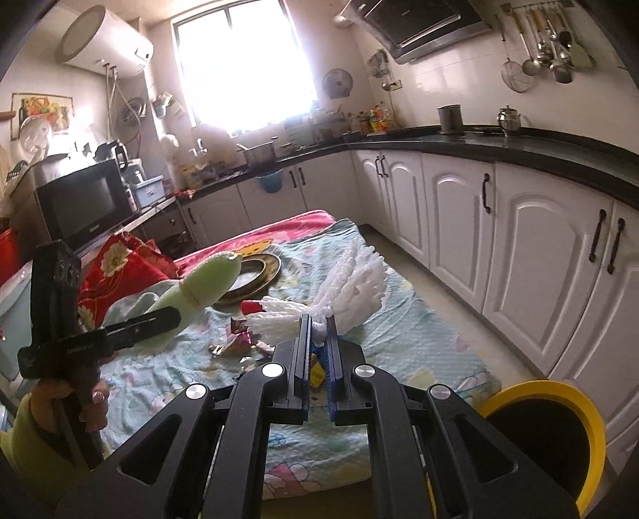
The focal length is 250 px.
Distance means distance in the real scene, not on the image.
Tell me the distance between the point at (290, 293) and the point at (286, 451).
1.0 feet.
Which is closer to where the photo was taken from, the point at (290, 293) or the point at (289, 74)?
The point at (290, 293).
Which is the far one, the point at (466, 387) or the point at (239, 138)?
The point at (239, 138).
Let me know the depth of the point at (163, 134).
5.0 feet.
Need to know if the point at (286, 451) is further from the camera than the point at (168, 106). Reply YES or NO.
NO.
